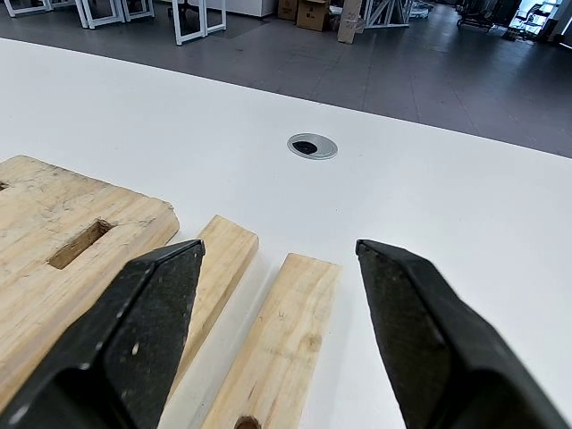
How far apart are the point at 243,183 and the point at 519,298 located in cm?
23.2

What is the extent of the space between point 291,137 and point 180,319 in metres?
0.282

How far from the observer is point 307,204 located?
0.241 meters

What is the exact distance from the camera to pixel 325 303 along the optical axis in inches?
5.88

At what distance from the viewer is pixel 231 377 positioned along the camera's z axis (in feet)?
0.395

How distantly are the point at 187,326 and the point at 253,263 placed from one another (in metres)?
0.102

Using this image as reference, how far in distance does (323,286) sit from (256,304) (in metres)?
0.044

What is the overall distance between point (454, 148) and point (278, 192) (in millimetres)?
246

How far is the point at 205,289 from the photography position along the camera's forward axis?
153 mm

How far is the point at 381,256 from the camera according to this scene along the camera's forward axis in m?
0.084

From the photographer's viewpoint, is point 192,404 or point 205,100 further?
point 205,100

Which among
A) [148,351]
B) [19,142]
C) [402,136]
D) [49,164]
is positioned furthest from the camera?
[402,136]

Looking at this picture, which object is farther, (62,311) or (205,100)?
(205,100)

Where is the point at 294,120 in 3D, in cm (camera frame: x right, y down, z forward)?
(1.6, -14.7, 35.5)

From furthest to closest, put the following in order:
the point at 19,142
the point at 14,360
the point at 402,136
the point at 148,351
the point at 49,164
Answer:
the point at 402,136 → the point at 19,142 → the point at 49,164 → the point at 14,360 → the point at 148,351

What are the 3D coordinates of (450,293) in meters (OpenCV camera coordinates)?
(0.039, 0.014, 0.063)

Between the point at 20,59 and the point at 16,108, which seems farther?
the point at 20,59

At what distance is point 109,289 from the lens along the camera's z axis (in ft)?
0.210

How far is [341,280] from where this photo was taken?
0.187 meters

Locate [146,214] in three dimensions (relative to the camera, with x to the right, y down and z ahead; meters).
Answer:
(-0.089, -0.012, 0.177)

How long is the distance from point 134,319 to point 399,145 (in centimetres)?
34.9

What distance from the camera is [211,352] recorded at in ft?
0.481

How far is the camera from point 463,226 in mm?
239
